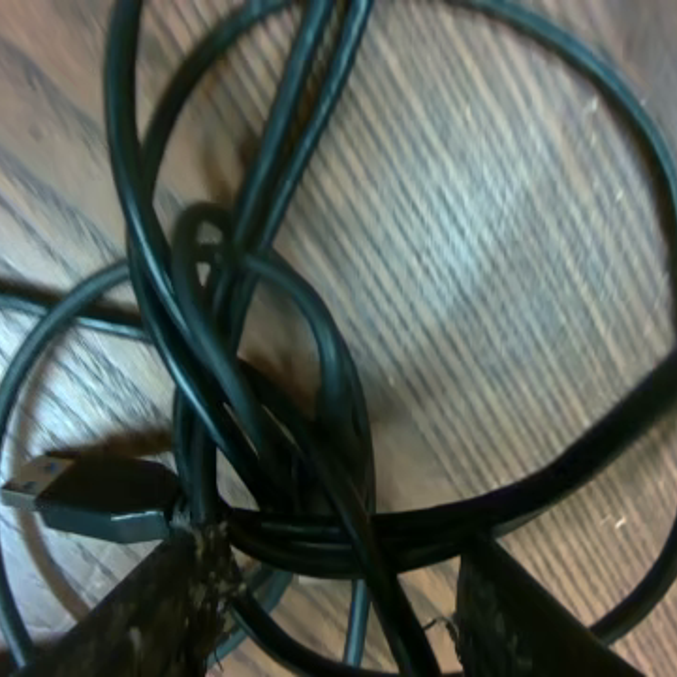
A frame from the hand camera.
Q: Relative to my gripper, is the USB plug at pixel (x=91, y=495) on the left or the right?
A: Left
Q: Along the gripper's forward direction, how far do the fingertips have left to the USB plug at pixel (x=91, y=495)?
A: 29 millimetres
